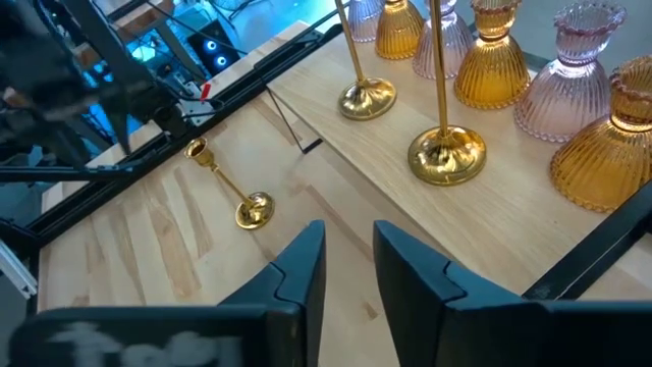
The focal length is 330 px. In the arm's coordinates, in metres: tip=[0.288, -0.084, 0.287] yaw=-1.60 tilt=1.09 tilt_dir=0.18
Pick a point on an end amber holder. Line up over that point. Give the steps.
End amber holder: pixel (601, 167)
Spot straight below the gripper: below the image
Gap right in the image ≈ 0.138 m
Gap up in the image ≈ 0.092 m
Image right, in the arm's axes = (cos(yaw), sin(yaw)) = (cos(-1.60), sin(-1.60)) = (-0.029, -1.000)
Image up, in the arm's axes = (-sin(yaw), cos(yaw)) = (1.000, -0.029)
Move = gap right · image right + gap up · image up = 0.138 · (-0.029, -1.000) + 0.092 · (1.000, -0.029) = (0.088, -0.141) m
New position = tip + move = (0.288, -0.084) + (0.088, -0.141) = (0.376, -0.225) m
Distance to move = √(0.088² + (-0.141)²) = 0.166 m
Lined up already (within 0.02 m)? 0.166 ≥ 0.02, so no
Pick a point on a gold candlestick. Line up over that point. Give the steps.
Gold candlestick: pixel (255, 210)
Spot straight below the gripper: below the image
Gap right in the image ≈ -0.231 m
Gap up in the image ≈ 0.238 m
Image right, in the arm's axes = (cos(yaw), sin(yaw)) = (cos(-1.60), sin(-1.60)) = (-0.029, -1.000)
Image up, in the arm's axes = (-sin(yaw), cos(yaw)) = (1.000, -0.029)
Move = gap right · image right + gap up · image up = -0.231 · (-0.029, -1.000) + 0.238 · (1.000, -0.029) = (0.245, 0.224) m
New position = tip + move = (0.288, -0.084) + (0.245, 0.224) = (0.533, 0.140) m
Distance to move = √(0.245² + 0.224²) = 0.332 m
Lined up already (within 0.02 m)? 0.332 ≥ 0.02, so no
